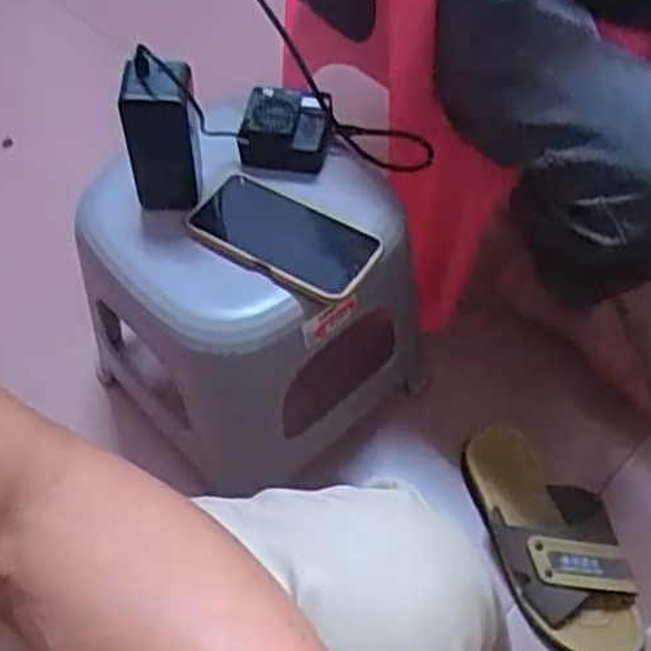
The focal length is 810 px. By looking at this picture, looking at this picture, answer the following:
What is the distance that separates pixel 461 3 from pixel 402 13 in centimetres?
6.7

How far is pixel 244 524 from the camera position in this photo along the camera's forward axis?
0.377m

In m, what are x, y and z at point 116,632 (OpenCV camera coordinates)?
(-0.080, 0.117, 0.304)

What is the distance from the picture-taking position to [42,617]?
31.9 cm

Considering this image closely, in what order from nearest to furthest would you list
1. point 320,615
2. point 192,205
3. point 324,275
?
point 320,615 → point 324,275 → point 192,205

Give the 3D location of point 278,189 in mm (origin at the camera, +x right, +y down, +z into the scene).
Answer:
(-45, -127, 765)

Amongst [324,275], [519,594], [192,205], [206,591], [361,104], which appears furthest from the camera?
[361,104]

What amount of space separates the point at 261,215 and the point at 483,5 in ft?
0.928

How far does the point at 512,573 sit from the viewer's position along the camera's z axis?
2.701 feet

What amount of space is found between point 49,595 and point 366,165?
1.825 ft

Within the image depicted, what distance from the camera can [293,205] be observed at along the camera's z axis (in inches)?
29.42

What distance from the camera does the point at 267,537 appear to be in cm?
36.7

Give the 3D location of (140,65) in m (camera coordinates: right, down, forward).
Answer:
(-0.143, -0.201, 0.632)

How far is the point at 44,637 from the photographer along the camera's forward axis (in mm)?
321

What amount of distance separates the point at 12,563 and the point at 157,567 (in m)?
0.063

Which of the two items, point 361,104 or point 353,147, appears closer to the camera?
point 353,147

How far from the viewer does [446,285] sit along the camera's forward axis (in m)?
1.018

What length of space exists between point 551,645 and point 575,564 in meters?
0.085

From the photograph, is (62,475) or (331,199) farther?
(331,199)

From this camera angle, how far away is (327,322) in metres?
0.699

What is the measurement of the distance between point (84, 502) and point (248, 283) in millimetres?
400

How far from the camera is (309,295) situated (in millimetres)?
684
